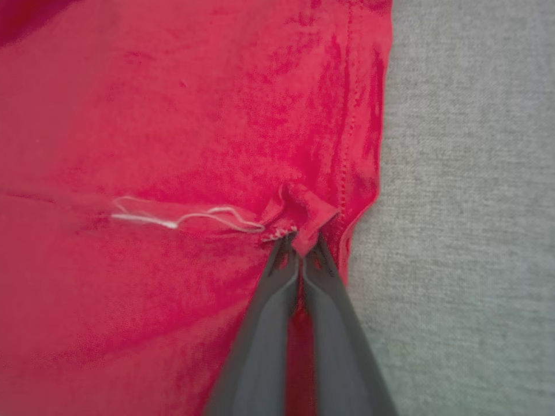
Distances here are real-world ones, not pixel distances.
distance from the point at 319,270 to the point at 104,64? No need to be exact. 14 cm
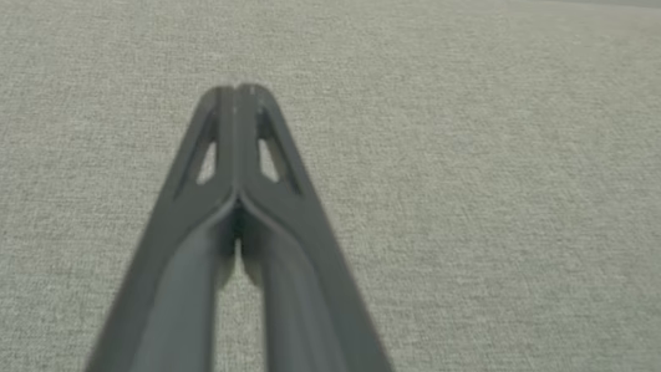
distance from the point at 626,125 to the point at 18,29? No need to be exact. 35 cm
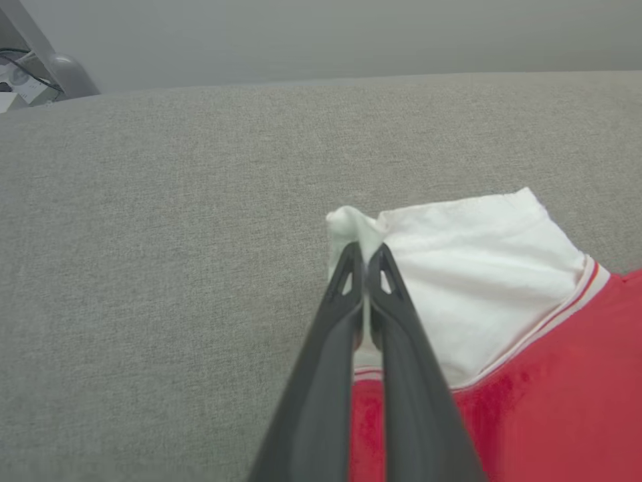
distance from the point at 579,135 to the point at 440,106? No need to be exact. 14 cm
